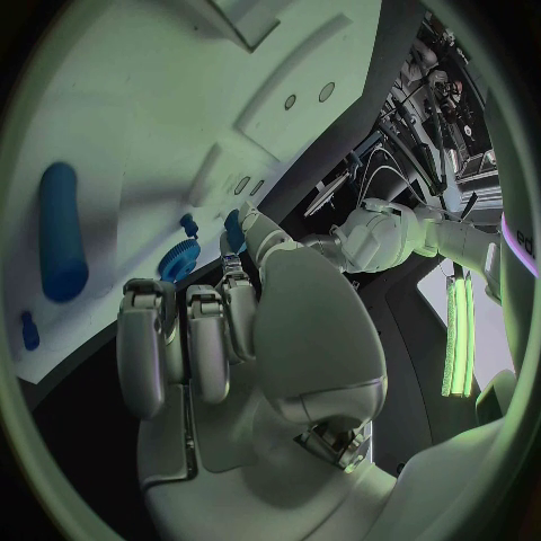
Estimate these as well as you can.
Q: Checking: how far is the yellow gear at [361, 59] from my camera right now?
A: This photo doesn't show any yellow gear.
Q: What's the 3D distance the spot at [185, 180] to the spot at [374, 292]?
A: approximately 295.6 centimetres
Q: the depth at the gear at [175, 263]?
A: approximately 17.2 centimetres
